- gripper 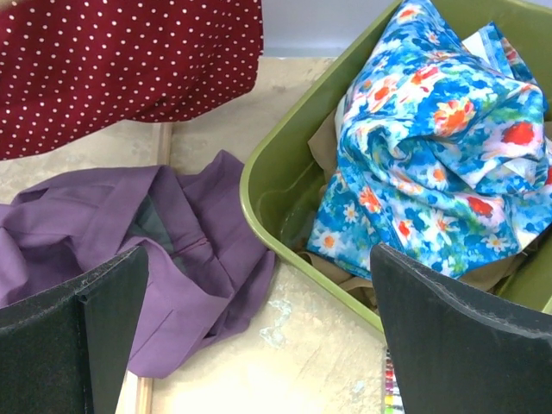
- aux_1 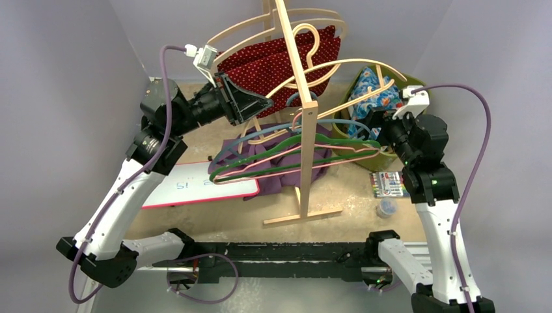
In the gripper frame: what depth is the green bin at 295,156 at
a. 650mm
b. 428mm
b.
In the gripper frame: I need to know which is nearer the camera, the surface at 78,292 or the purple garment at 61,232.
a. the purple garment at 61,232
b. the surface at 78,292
b.
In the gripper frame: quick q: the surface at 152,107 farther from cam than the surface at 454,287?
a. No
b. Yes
b.
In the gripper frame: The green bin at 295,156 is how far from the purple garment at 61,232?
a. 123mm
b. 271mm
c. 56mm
b.
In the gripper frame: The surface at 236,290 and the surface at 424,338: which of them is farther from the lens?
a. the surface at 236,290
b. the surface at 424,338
a.
